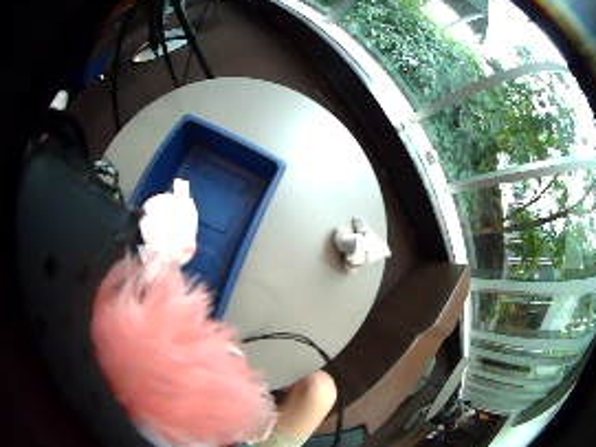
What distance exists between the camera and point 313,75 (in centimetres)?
102.6

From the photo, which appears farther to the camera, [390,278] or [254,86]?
[390,278]

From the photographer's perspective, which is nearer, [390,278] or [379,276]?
[379,276]

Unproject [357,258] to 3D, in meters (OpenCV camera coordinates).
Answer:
(0.136, 0.082, 0.362)

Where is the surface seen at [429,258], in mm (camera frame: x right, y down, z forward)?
(1037, 285, 1051)

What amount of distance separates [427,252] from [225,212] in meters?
1.414

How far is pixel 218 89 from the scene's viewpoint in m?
0.364

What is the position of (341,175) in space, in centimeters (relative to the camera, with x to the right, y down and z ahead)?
(12.6, -14.2, 46.1)

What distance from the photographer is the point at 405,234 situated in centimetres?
109.8

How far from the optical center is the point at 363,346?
0.699 m

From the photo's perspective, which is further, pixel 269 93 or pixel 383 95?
pixel 383 95

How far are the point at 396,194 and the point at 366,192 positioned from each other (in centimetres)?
83.4

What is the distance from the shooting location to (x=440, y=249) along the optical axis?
937 millimetres

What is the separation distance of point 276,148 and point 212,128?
0.173 meters

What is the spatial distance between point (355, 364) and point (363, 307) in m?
0.478

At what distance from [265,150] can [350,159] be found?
0.293 metres

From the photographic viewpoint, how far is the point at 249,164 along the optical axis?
0.340 meters

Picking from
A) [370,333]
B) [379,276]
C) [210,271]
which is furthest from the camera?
[370,333]

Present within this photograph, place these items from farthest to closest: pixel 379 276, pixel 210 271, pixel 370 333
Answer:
pixel 370 333 > pixel 379 276 > pixel 210 271

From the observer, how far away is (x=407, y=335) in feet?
1.967

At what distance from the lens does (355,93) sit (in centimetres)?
91.9

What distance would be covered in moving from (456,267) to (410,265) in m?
0.362

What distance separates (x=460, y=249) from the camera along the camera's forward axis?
3.034 ft
